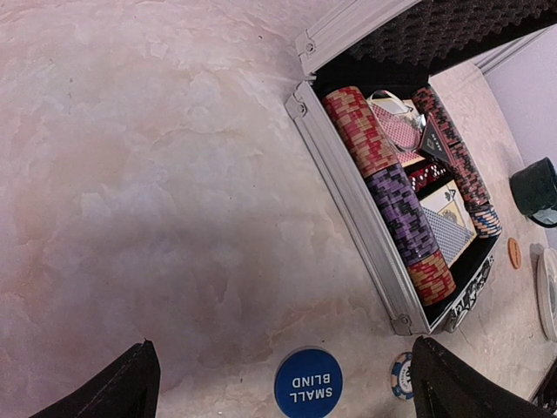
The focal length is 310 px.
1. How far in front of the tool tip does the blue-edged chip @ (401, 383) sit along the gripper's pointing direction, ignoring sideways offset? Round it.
~2 inches
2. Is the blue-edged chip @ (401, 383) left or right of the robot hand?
right
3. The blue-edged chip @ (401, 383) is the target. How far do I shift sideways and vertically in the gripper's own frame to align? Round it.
4 inches right, 5 inches down
